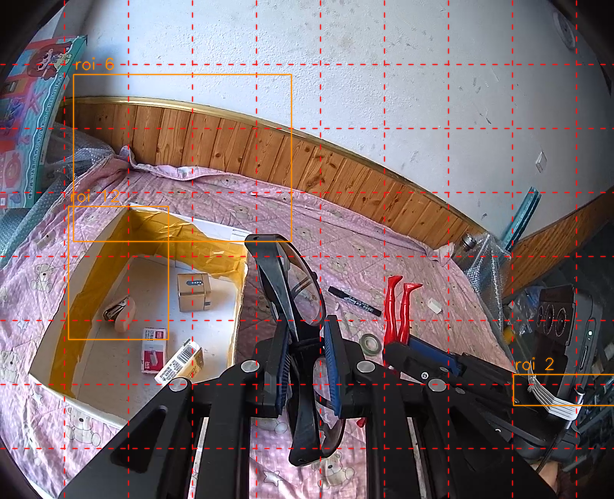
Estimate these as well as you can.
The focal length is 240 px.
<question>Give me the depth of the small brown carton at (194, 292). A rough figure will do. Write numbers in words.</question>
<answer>Thirty-two centimetres</answer>
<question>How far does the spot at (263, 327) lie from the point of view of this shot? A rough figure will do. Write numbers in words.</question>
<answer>Thirty-eight centimetres</answer>
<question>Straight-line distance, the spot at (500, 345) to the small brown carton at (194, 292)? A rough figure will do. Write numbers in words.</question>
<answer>Ninety-six centimetres</answer>
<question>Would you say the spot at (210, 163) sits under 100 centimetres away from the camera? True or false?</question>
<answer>True</answer>
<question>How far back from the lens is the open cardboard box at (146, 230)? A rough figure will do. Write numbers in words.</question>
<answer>Thirty-three centimetres</answer>
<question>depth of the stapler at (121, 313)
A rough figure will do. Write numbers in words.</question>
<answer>Twenty-six centimetres</answer>
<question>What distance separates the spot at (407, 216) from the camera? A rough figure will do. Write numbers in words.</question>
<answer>Seventy-eight centimetres</answer>
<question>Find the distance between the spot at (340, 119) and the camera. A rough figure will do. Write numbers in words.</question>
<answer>Fifty-six centimetres</answer>
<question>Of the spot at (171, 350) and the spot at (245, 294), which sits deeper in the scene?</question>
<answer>The spot at (245, 294)</answer>
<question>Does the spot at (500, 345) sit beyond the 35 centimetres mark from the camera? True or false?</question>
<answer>True</answer>
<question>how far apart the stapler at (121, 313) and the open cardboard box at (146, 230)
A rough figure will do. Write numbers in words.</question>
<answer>Fourteen centimetres</answer>
